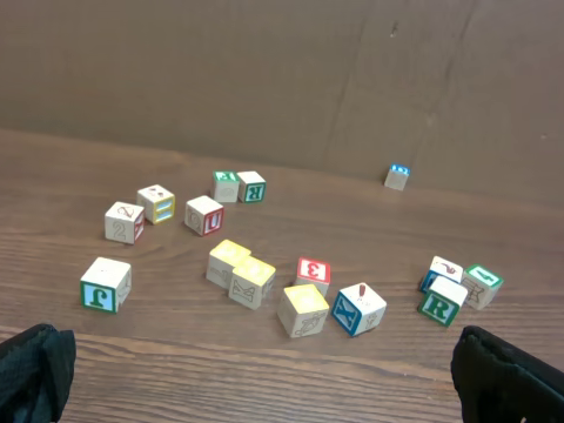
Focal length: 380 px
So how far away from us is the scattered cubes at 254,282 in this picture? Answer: ~325 mm
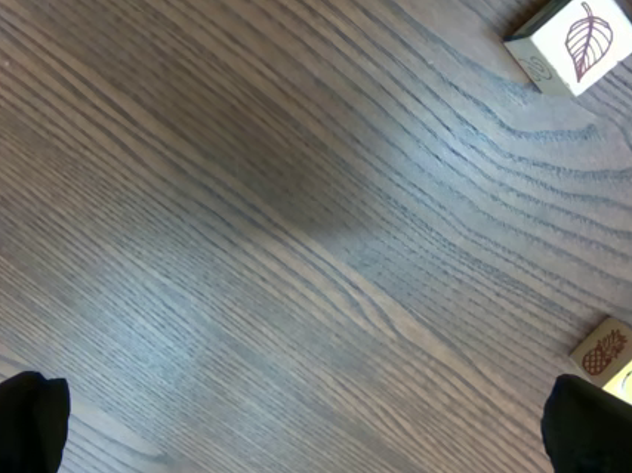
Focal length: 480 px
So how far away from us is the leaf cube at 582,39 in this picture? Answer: ~183 mm
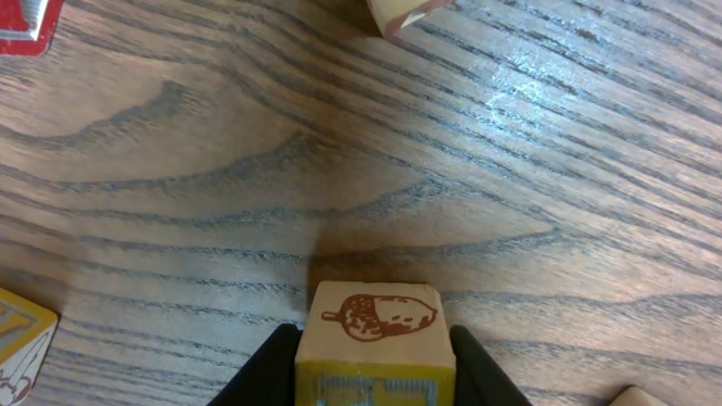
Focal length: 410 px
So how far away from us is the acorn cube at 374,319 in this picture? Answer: ~86 mm
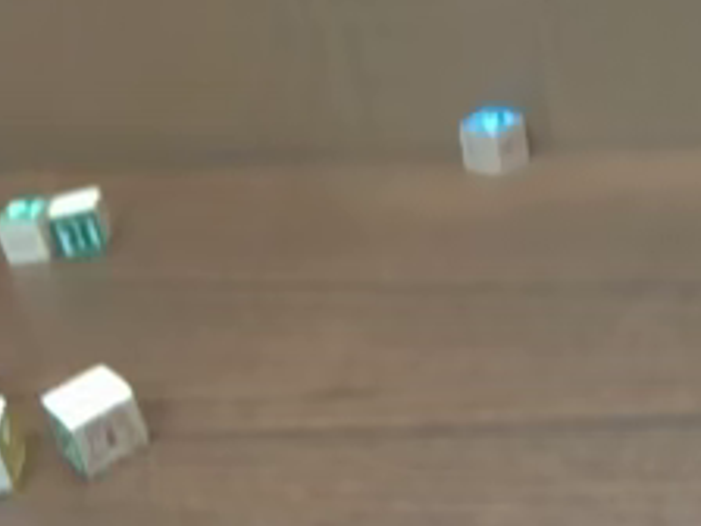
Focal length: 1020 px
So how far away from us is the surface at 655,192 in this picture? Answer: ~560 mm
